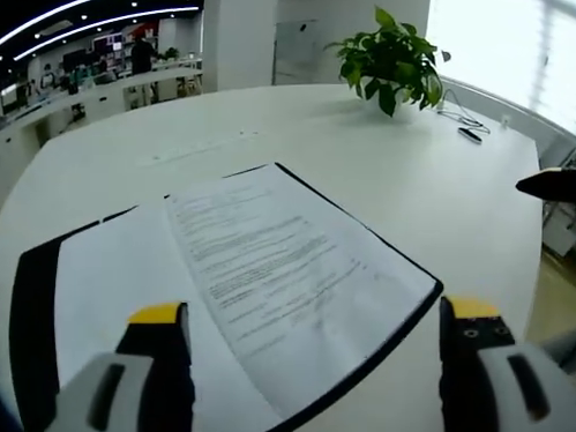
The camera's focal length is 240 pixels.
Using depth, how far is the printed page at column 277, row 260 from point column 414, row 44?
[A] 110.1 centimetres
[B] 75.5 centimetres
[B] 75.5 centimetres
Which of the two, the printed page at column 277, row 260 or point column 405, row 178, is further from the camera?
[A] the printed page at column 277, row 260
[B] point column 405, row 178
[B] point column 405, row 178
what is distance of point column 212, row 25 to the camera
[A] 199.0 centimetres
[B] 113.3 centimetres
[A] 199.0 centimetres
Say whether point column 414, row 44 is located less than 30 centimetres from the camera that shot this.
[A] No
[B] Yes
[A] No
